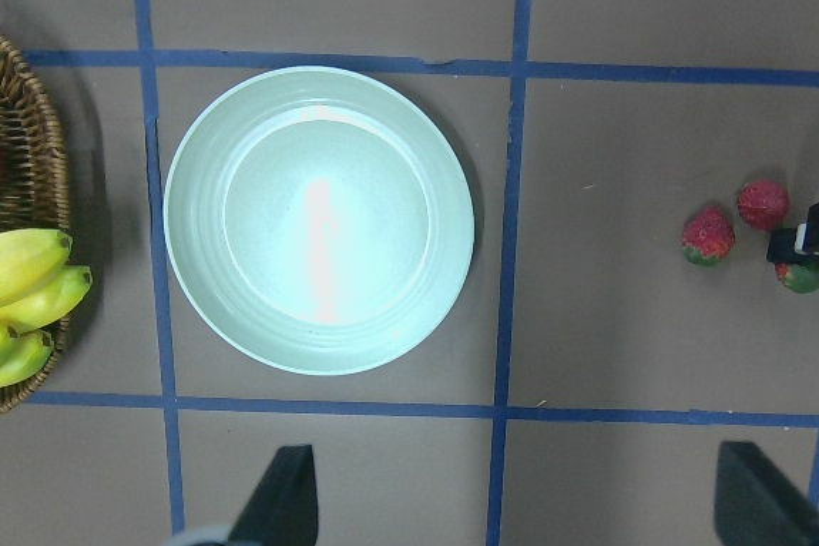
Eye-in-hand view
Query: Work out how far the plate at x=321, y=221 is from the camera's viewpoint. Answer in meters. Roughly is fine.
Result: 0.44 meters.
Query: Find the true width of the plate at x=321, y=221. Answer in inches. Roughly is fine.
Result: 8 inches.
